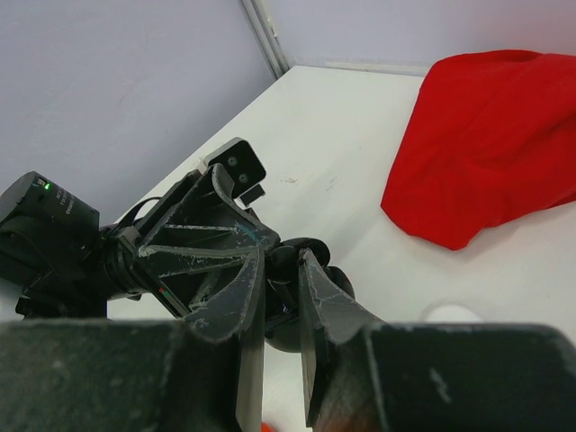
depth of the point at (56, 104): 565mm.
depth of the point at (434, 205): 352mm.
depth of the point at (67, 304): 263mm.
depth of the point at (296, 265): 158mm.
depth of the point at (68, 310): 262mm.
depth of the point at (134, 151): 669mm.
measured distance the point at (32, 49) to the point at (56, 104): 81mm.
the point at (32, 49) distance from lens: 522mm.
